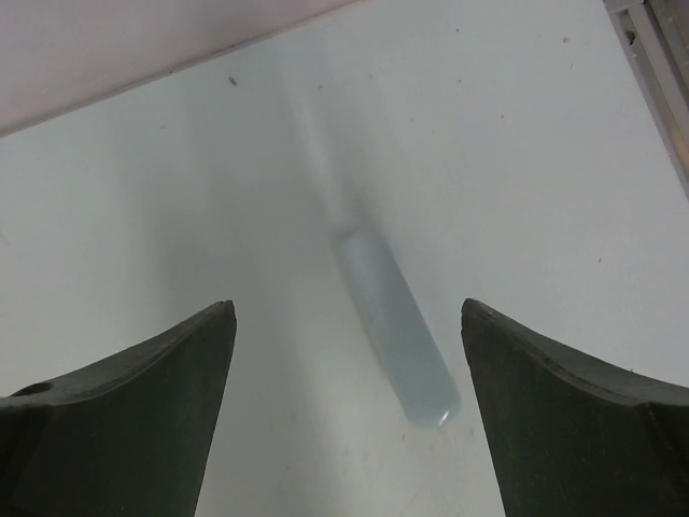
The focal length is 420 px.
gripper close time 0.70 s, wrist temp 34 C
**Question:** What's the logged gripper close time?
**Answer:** 0.70 s

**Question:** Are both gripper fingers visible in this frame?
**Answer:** Yes, both are.

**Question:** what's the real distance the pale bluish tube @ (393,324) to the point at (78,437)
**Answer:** Approx. 18.8 centimetres.

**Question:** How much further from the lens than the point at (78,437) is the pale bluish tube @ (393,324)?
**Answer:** Approx. 17.5 centimetres.

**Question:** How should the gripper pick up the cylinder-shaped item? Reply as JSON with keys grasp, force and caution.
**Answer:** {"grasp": "close the fingers across its narrow width, near the middle", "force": "gentle", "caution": "it's rounded and could roll if nudged"}

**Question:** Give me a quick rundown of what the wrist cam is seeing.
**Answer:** A single pale, bluish-grey cylindrical object lies on a light, slightly speckled surface. Two dark gripper fingers come in from the lower left and lower right. There's a pale panel edge at the top left and what looks like a metal frame or rail at the top right.

